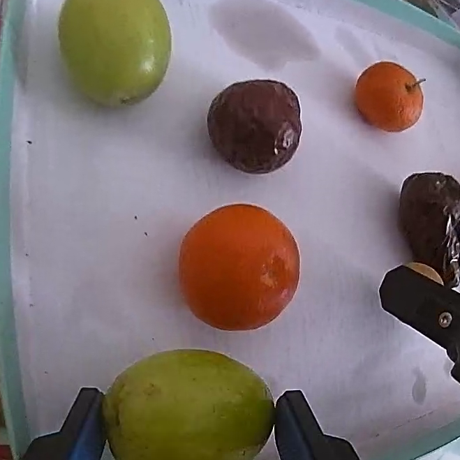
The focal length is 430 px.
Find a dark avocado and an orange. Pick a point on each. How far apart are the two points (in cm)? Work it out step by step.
Dark avocado: pixel (254, 123), depth ≈ 13.5 cm
Orange: pixel (239, 258), depth ≈ 12.0 cm
Gap in the image plane ≈ 4.7 cm
Depth gap = 13.5 - 12.0 = 1.5 cm
Distance = √(gap in the image plane² + depth gap²) = √(4.7² + 1.5²) = 4.9 cm
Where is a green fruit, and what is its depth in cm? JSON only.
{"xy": [188, 416], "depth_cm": 10.1}
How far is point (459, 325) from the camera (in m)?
0.118
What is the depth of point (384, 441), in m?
0.167
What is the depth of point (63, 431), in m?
0.094
